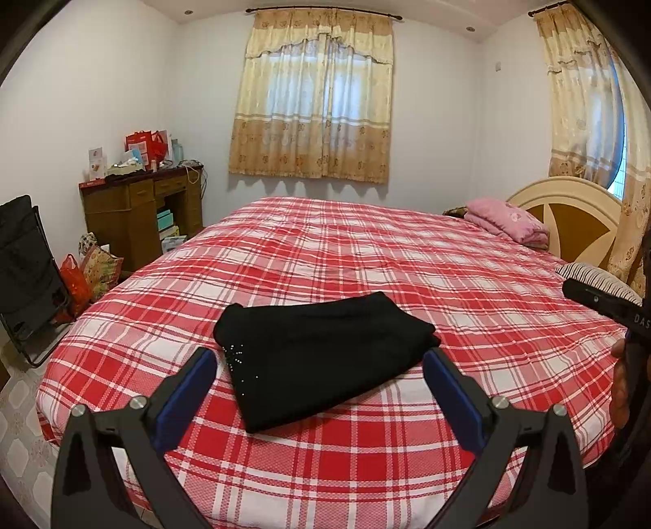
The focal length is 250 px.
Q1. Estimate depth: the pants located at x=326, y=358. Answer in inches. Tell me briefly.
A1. About 11.1 in from the camera.

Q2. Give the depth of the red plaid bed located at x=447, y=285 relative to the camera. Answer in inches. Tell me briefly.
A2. The camera is 21.9 in from the red plaid bed located at x=447, y=285.

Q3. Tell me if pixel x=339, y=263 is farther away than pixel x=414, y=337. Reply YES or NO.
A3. YES

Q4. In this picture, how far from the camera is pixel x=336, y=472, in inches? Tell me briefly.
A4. 7.1 in from the camera.

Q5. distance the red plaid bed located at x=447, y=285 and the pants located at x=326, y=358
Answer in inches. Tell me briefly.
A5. Just about 16.6 in.

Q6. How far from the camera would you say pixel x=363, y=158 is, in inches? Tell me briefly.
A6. Pixel x=363, y=158 sits about 81.1 in away.

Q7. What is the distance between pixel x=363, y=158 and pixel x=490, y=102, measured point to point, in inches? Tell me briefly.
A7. 60.1 in or so.

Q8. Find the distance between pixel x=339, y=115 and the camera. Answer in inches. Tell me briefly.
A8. I'd estimate 74.4 in.

